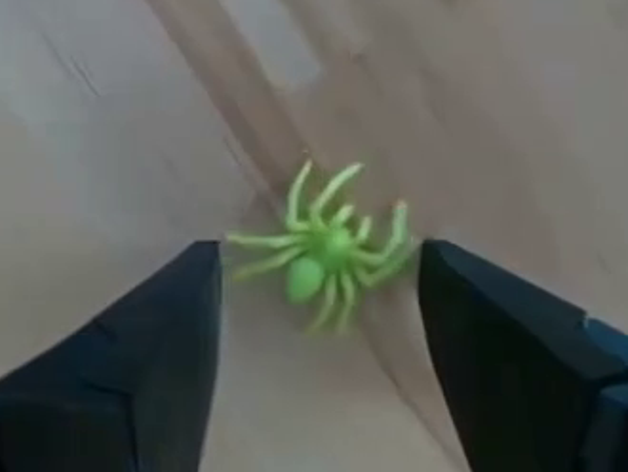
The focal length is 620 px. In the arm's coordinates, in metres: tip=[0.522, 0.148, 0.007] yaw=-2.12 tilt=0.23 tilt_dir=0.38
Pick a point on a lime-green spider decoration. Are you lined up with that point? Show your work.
Lime-green spider decoration: at (320, 255)
Going straight down, the gripper lands at: (330, 256)
Error right in the picture ≈ -0.002 m
Error up in the picture ≈ 0.000 m
Picture right, in the arm's axes = (cos(yaw), sin(yaw)) = (cos(-2.12), sin(-2.12)) = (-0.522, -0.853)
Picture up, in the arm's axes = (-sin(yaw), cos(yaw)) = (0.853, -0.522)
Move = error right × picture right + error up × picture up = -0.002 × (-0.522, -0.853) + 0.000 × (0.853, -0.522) = (0.001, 0.002) m
Goal = tip + move = (0.522, 0.148) + (0.001, 0.002) = (0.523, 0.150) m
Distance to move = √(0.001² + 0.002²) = 0.002 m
Lined up (within 0.02 m)? 0.002 < 0.02, so yes
